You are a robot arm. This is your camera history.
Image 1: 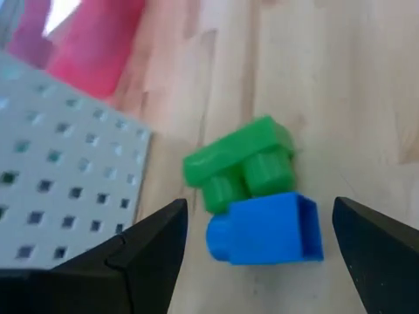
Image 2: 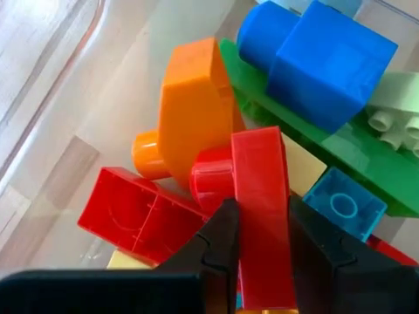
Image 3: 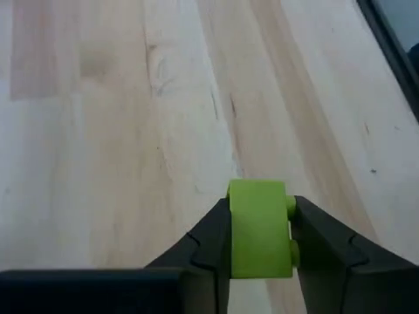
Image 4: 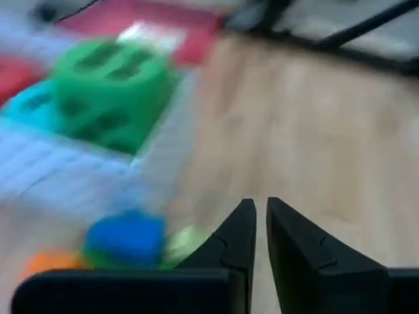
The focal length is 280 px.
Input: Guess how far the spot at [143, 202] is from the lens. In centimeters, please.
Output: 25.7
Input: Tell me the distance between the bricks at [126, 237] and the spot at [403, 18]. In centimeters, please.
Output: 71.6
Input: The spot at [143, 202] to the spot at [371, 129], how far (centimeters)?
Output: 39.6
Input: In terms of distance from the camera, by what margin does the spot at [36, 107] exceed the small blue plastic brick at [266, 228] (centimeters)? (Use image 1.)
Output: 5.4
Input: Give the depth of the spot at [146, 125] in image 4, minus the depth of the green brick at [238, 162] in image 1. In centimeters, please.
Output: 6.7
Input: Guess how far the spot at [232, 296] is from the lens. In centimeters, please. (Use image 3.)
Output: 15.1
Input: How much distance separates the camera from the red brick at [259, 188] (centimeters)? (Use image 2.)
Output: 9.7
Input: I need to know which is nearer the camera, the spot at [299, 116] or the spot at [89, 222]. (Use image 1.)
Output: spot at [299, 116]
